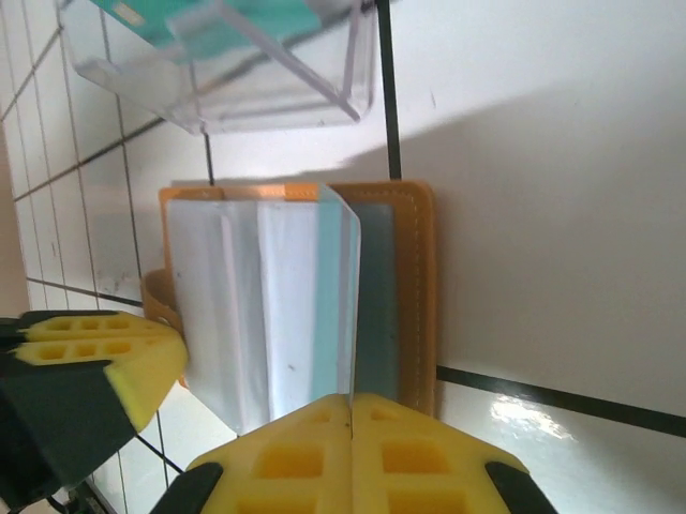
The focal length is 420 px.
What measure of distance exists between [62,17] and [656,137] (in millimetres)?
371

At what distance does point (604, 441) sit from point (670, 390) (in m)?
0.02

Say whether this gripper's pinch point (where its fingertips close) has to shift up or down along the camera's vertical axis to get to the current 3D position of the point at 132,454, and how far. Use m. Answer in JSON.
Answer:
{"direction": "down", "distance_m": 0.113}

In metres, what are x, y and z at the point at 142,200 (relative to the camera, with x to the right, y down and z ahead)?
(-0.115, -0.035, 0.241)

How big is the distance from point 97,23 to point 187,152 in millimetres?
137

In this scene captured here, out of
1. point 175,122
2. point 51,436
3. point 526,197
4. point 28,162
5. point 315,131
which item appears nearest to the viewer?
point 526,197

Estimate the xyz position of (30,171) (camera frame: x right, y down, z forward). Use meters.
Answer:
(-0.333, -0.096, 0.447)

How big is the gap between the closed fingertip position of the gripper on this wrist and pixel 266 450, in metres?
0.03

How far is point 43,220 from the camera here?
1.429 ft

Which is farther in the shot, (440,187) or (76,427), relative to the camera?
(76,427)

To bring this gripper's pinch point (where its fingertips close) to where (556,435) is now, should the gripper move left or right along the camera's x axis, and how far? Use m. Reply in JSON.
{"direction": "right", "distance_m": 0.045}

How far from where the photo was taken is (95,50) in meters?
0.26

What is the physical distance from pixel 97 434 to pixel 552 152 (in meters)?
0.19

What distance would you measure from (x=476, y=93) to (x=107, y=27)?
24.4 cm

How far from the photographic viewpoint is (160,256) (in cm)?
23.2

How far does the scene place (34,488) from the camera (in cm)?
17.3

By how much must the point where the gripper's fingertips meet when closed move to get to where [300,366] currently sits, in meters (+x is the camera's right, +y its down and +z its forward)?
(-0.016, 0.001, 0.049)

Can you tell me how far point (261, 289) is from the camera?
0.495 feet

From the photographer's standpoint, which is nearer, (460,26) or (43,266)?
(460,26)

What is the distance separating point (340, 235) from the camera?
0.395 feet

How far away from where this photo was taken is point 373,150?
0.12m

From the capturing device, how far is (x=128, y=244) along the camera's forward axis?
0.875 feet

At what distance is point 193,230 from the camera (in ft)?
0.58

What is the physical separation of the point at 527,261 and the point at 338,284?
0.172 feet

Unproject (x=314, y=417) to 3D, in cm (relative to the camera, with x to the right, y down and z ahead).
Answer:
(-0.5, 2.9, 7.9)

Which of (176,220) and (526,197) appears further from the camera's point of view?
(176,220)

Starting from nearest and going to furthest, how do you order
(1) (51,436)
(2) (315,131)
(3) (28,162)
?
1. (2) (315,131)
2. (1) (51,436)
3. (3) (28,162)
